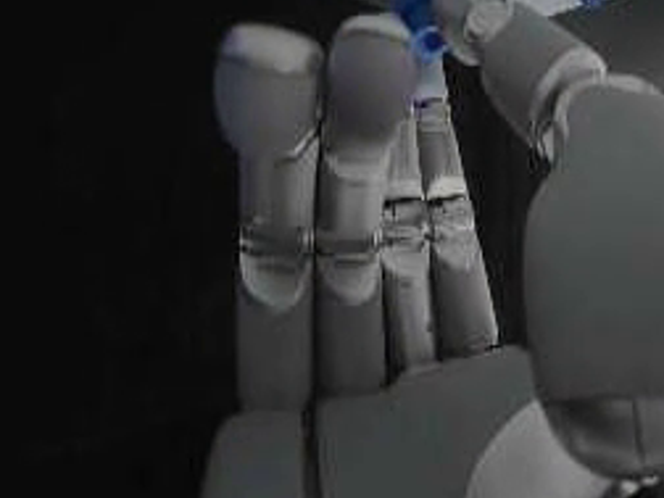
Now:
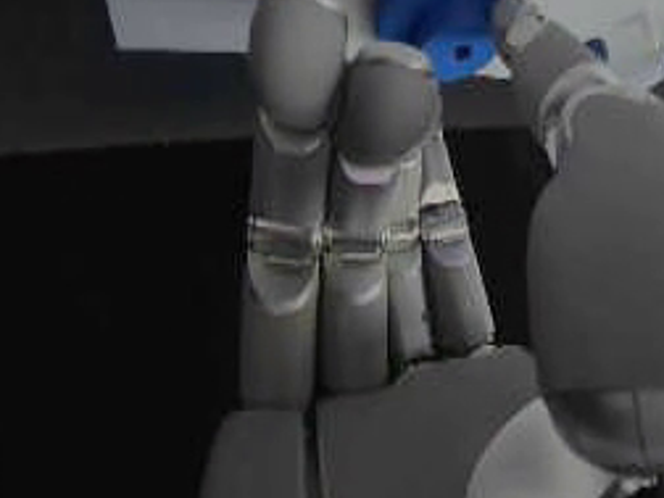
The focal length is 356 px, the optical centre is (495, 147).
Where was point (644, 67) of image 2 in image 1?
out of view
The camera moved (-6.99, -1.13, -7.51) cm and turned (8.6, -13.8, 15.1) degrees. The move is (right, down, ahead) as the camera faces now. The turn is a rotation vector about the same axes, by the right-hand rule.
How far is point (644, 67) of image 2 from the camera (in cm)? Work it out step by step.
In image 1: out of view, so can't triangulate
Depth ≈ 28.0 cm
